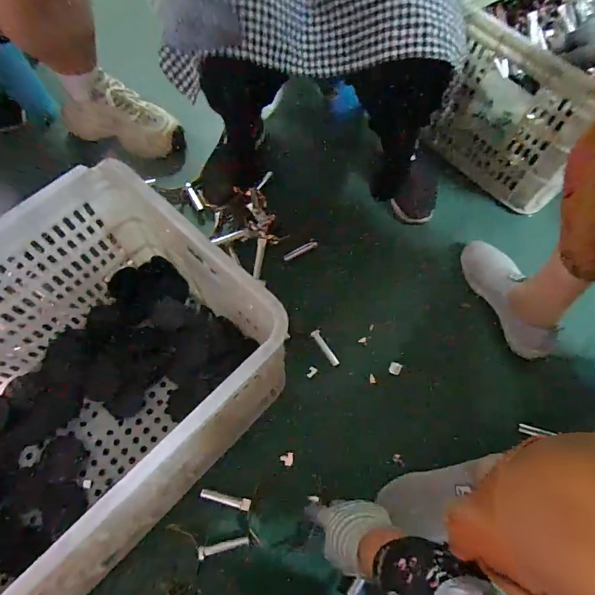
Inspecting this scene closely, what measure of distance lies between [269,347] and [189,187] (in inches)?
22.43

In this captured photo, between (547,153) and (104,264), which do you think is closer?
(104,264)

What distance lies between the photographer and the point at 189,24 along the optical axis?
1.550 ft

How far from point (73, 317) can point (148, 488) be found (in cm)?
31.4

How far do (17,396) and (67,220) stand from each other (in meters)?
0.383

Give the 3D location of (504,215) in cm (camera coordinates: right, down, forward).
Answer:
(45.7, -18.2, 86.7)

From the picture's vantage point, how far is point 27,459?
63.3cm

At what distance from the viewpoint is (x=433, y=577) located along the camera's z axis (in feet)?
1.089

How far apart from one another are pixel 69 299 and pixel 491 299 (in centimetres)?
74.6

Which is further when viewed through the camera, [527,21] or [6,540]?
[527,21]

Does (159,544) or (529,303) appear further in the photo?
(529,303)

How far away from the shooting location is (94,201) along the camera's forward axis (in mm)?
576

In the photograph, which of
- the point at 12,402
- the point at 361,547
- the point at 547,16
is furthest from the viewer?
the point at 547,16

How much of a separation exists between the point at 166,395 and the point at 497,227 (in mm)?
775

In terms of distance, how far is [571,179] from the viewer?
0.544m

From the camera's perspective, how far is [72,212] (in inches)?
21.60

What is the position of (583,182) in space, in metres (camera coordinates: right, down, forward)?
(0.381, -0.153, 0.524)

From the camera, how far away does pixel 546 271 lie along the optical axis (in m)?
0.636

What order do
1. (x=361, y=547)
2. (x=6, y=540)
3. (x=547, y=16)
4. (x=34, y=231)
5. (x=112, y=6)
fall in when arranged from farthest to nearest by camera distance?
1. (x=547, y=16)
2. (x=112, y=6)
3. (x=6, y=540)
4. (x=34, y=231)
5. (x=361, y=547)

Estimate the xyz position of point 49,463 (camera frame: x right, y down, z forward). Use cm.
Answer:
(-40.8, 27.4, 64.9)

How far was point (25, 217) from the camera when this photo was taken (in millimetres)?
500

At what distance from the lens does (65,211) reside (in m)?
0.541

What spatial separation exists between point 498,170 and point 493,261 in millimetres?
219
